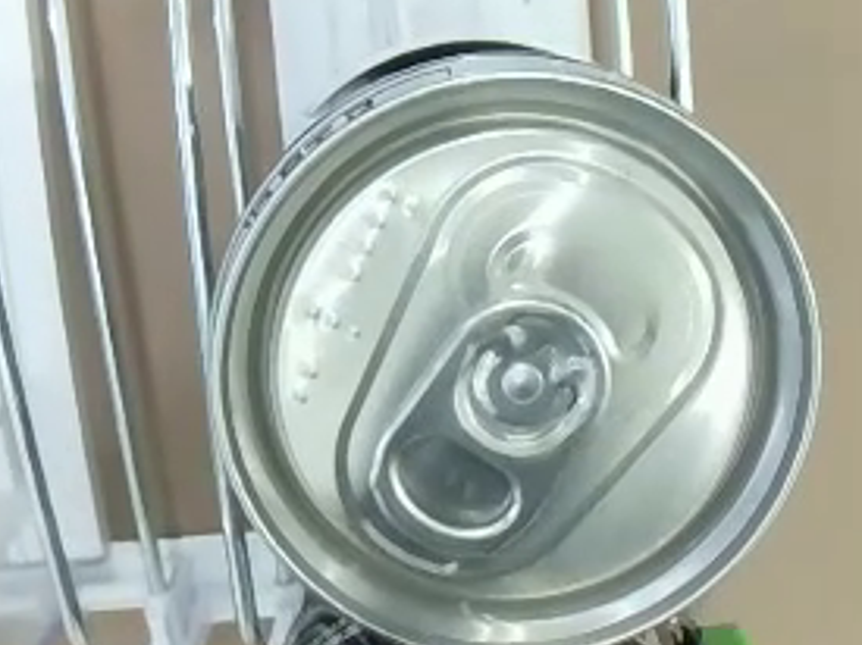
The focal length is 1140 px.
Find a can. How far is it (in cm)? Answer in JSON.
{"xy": [518, 352], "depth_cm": 9.9}
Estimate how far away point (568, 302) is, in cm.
9.8
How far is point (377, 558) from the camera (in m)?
0.104
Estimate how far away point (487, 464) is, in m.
0.101
